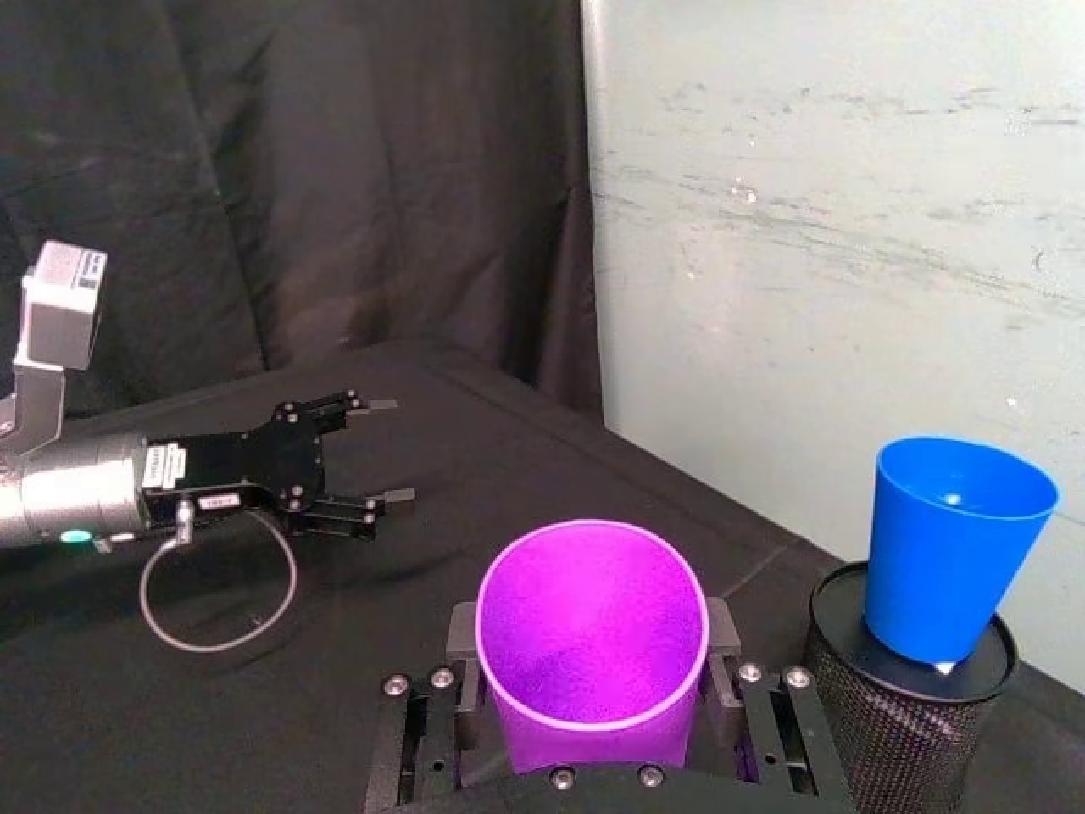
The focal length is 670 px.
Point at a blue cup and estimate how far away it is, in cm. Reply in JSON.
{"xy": [940, 538], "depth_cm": 24.9}
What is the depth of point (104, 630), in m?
0.44
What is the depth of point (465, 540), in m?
0.52
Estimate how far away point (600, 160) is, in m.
0.97
